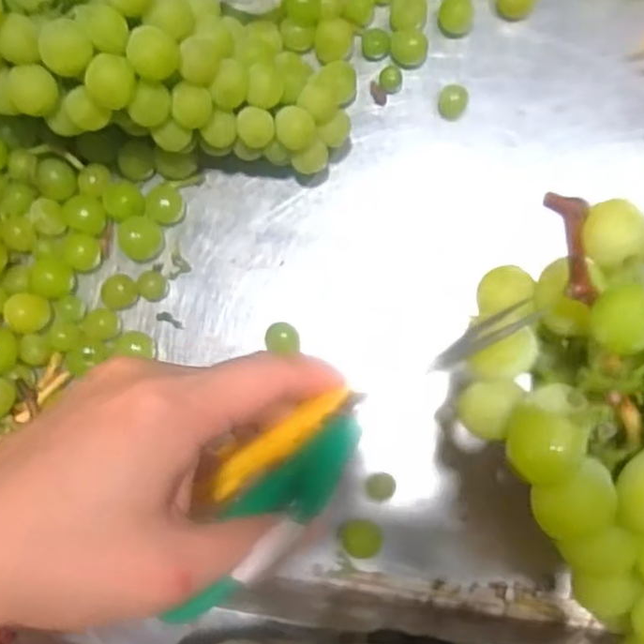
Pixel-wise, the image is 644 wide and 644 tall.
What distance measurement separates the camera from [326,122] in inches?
17.29

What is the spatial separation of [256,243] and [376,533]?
0.203 meters

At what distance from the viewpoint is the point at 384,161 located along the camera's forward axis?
0.482 m

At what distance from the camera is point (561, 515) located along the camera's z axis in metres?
0.230

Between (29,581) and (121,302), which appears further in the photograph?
(121,302)

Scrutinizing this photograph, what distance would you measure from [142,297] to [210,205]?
0.247ft

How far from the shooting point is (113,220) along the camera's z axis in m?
0.484

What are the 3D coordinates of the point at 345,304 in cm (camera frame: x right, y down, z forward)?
(1.6, -1.1, 47.7)

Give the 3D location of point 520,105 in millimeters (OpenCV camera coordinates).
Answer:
(130, -141, 476)

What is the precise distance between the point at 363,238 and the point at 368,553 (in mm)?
202

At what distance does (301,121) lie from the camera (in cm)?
43.0

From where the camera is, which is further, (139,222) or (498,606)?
(139,222)

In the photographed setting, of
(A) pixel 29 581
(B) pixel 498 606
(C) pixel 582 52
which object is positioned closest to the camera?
(A) pixel 29 581

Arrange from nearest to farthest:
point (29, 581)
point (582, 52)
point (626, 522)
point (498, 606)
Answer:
point (29, 581)
point (626, 522)
point (498, 606)
point (582, 52)

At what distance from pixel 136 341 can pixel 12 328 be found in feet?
0.254

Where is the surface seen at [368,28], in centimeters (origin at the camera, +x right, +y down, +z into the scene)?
(3.2, -19.3, 48.7)

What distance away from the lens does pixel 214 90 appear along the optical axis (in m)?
0.416

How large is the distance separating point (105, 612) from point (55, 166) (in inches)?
13.72

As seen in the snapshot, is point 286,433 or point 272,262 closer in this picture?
point 286,433

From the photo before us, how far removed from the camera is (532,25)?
1.602ft

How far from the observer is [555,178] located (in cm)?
46.0

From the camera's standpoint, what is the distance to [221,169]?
489 millimetres
